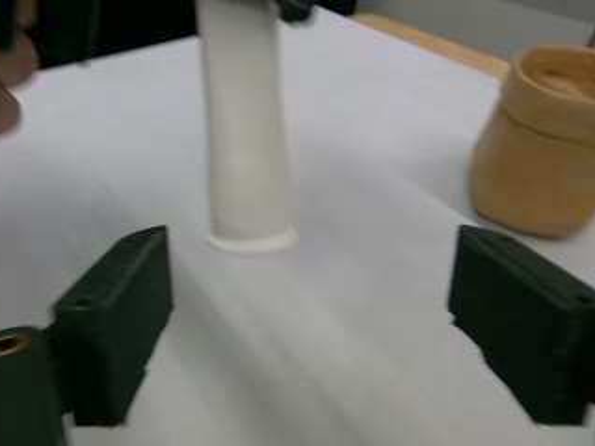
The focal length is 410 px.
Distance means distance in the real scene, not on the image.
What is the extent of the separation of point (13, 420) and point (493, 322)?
0.272 feet

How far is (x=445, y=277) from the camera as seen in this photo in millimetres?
208

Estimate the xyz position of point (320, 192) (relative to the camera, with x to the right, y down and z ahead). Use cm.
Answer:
(1.4, -1.9, 25.4)

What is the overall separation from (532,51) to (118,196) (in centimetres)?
25.6

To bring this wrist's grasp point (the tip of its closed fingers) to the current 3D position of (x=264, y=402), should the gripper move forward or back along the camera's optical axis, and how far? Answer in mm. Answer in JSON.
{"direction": "forward", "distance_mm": 46}

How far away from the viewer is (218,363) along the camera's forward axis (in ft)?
0.555

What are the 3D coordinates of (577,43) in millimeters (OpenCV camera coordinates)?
(787, -506, 1173)

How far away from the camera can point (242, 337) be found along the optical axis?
0.585ft

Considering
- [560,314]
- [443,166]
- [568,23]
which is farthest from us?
[568,23]

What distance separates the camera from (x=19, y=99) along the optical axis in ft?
1.071

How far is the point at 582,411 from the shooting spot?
0.234 ft

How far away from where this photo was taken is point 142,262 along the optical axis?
78 mm

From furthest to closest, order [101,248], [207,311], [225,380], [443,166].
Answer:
[443,166] → [101,248] → [207,311] → [225,380]

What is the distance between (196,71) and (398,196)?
0.778ft

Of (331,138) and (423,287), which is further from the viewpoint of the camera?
(331,138)

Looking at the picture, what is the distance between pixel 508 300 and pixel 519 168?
0.519ft

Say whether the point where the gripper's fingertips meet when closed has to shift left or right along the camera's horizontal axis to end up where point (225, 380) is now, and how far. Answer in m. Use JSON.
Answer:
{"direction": "left", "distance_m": 0.032}

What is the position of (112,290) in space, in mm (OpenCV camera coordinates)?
(-32, 12, 67)

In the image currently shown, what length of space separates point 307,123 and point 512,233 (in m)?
0.161

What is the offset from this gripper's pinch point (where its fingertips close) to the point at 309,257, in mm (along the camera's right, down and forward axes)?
(3, 12, 102)

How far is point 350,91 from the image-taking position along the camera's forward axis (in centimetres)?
35.5

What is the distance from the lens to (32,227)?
0.723ft

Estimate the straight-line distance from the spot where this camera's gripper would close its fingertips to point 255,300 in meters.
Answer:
0.089

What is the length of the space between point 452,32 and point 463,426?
1.520 meters

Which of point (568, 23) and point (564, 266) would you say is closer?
point (564, 266)

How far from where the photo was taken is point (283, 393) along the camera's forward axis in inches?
6.37
